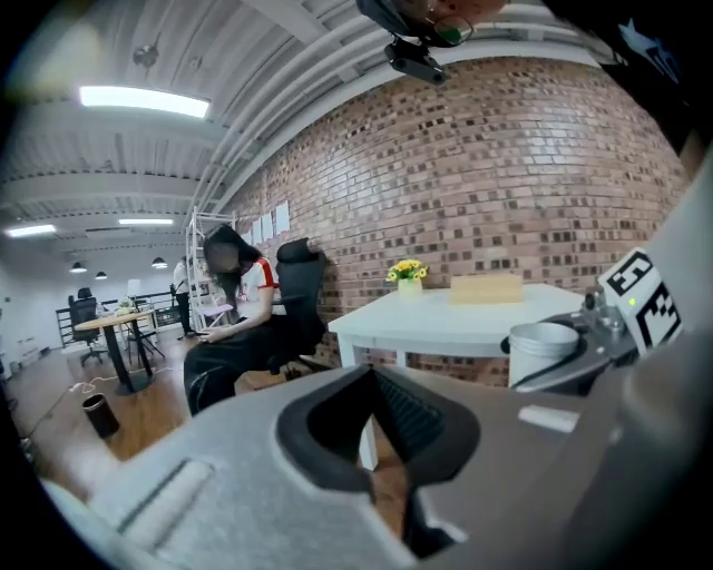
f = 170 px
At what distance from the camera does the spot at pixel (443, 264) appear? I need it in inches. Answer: 32.2 in
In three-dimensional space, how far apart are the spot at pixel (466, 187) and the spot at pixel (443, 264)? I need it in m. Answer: 0.417 m
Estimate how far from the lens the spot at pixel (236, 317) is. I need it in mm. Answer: 811 mm
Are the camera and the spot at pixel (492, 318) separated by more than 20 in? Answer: no
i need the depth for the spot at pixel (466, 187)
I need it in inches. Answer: 27.9 in
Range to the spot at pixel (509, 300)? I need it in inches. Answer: 15.6 in
